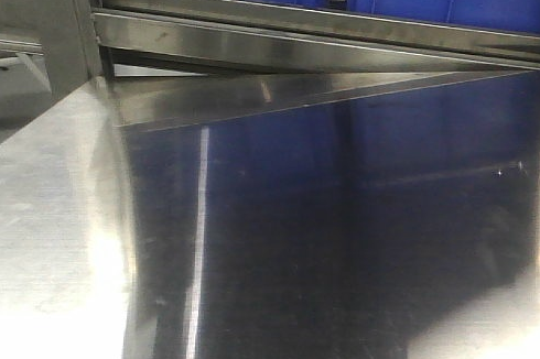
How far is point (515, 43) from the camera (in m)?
0.70
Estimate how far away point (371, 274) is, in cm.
30.1
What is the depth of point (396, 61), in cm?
66.4
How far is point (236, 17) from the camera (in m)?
0.68
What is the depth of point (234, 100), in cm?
68.3
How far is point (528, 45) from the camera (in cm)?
70.6
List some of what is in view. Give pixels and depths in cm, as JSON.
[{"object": "stainless steel shelf rack", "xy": [52, 33], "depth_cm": 63.8}]
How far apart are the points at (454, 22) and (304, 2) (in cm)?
20.2
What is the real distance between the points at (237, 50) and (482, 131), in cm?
36.1
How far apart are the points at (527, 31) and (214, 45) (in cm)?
41.0
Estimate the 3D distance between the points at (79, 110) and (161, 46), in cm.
13.5
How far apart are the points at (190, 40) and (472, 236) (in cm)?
44.7
